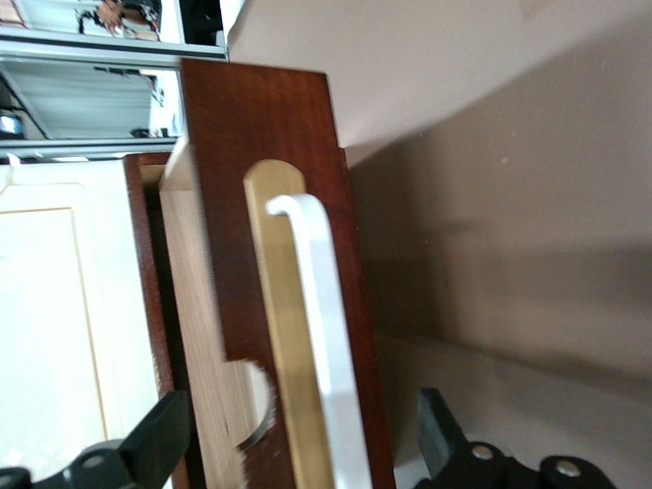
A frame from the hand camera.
At which pixel can you see the white bar handle, and how far away, in mm?
x=317, y=286, 157 mm
Can you see a pale wood strip? Answer yes or no.
Yes
Tell me how far it is between the point at x=242, y=464 and the point at x=575, y=171. Measure in mm.
208 mm
